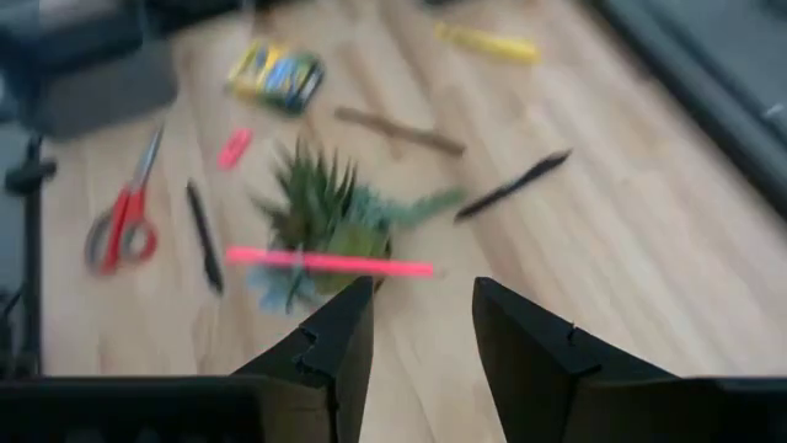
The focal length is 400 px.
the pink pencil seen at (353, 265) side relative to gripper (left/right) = left
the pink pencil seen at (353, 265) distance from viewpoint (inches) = 13
